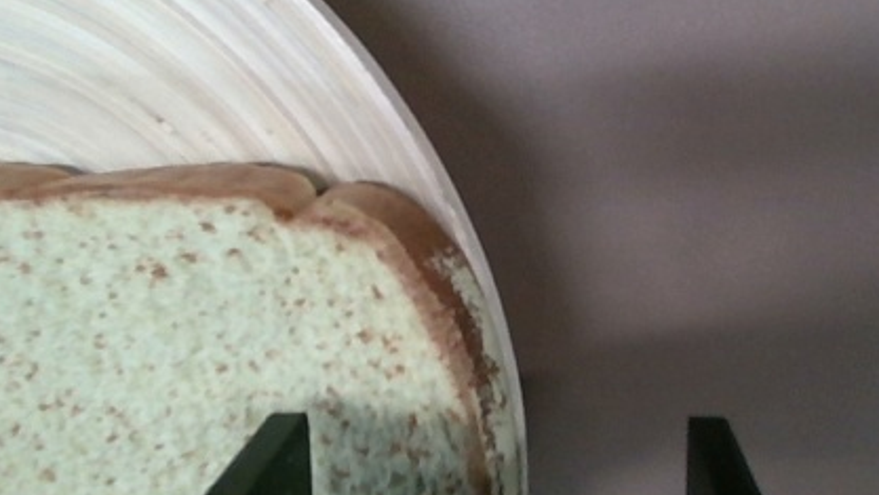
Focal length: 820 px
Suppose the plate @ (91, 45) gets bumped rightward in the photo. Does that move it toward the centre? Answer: Yes
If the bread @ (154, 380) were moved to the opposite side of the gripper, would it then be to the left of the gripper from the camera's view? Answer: No
